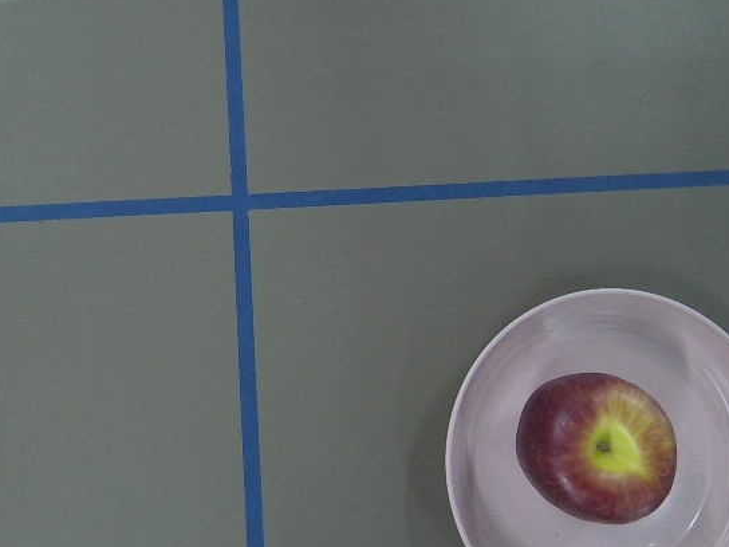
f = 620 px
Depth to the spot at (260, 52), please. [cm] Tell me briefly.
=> The spot at (260, 52) is at a depth of 40.2 cm.
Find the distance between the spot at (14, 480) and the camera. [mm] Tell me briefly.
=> The camera is separated from the spot at (14, 480) by 358 mm.
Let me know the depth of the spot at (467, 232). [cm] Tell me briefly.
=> Measured from the camera, the spot at (467, 232) is 39.6 cm away.
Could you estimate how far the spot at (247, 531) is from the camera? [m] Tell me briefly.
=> In this image, the depth of the spot at (247, 531) is roughly 0.363 m.
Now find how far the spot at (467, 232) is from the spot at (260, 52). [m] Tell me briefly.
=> The spot at (260, 52) and the spot at (467, 232) sit about 0.176 m from each other.
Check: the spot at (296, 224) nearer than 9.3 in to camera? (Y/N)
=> N.
